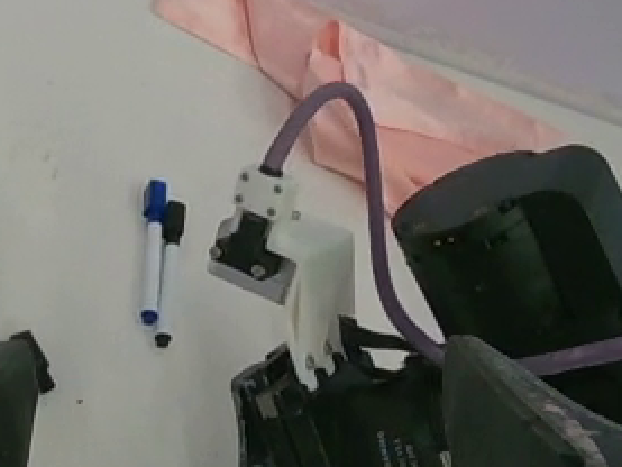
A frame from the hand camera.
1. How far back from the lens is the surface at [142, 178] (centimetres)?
Around 57.0 cm
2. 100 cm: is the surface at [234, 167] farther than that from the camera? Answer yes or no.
No
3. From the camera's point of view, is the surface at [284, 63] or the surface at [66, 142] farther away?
The surface at [284, 63]
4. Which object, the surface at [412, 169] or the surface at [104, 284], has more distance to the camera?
The surface at [412, 169]
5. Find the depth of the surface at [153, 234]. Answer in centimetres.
Around 53.9 cm
